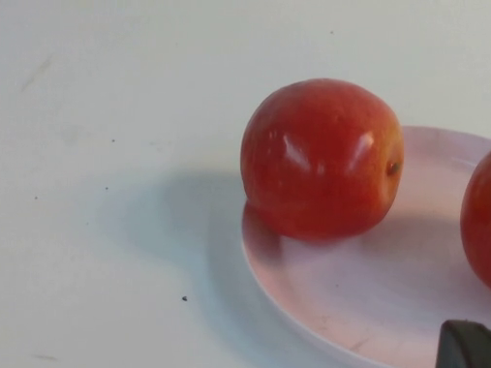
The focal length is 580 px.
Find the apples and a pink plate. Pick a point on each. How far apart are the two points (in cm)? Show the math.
Apples: at (321, 159), depth ≈ 25.0 cm
Pink plate: at (343, 300), depth ≈ 27.5 cm
Offset across the image ≈ 6.5 cm
Depth offset = 27.5 - 25.0 = 2.5 cm
Total distance = √(offset across the image² + depth offset²) = √(6.5² + 2.5²) = 7.0 cm
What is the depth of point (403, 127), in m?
0.35
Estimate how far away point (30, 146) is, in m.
0.38
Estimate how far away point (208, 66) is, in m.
0.46
